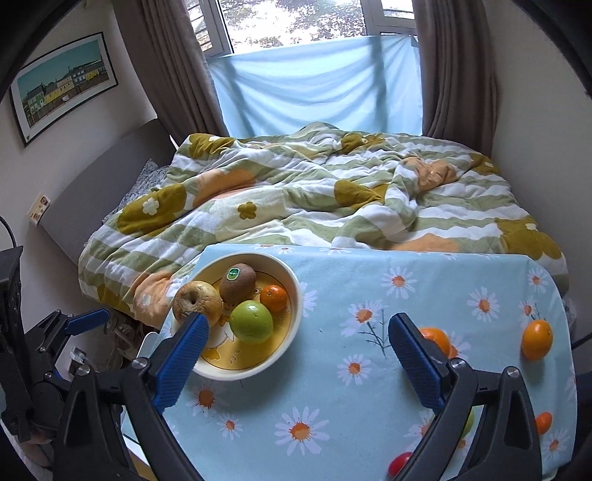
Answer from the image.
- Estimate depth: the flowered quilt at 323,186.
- ~72.6 centimeters
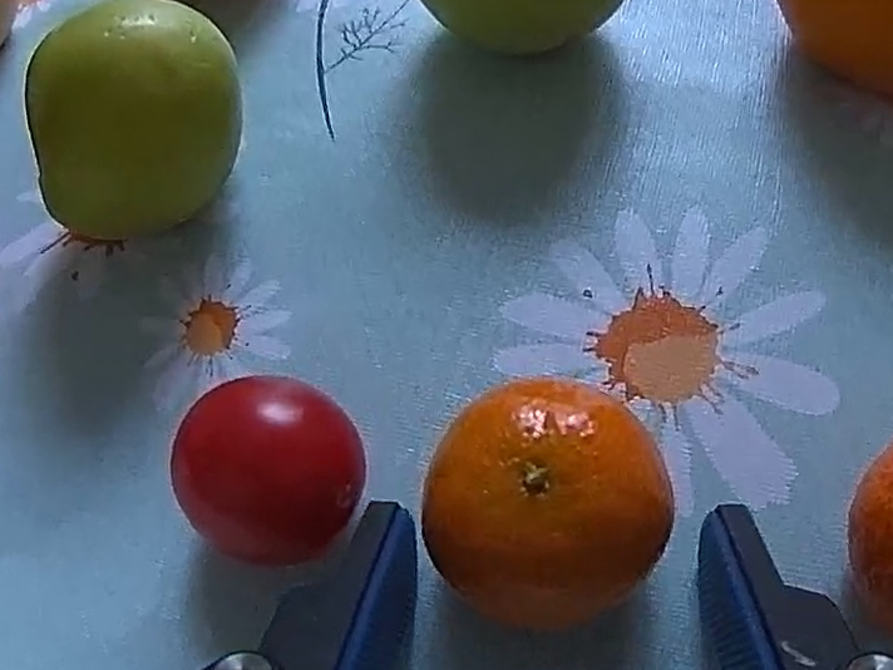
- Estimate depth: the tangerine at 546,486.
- ~9.9 centimeters
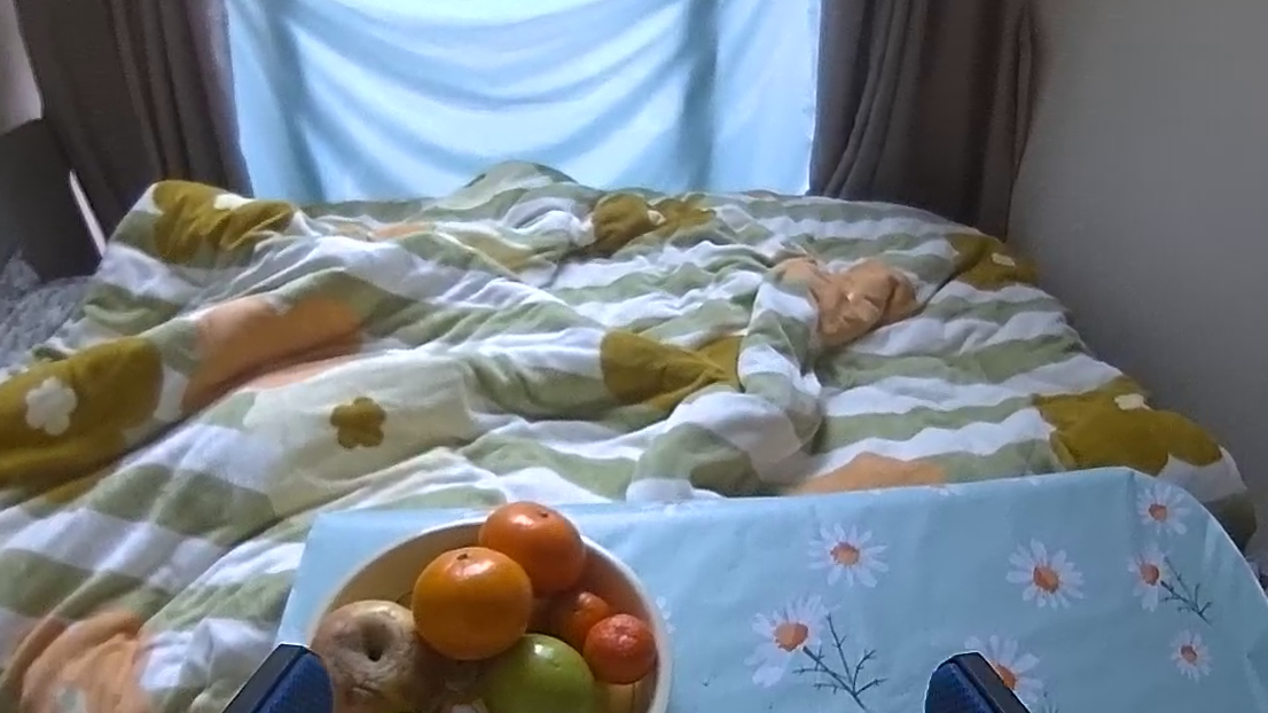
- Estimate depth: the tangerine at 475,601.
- ~31.3 centimeters
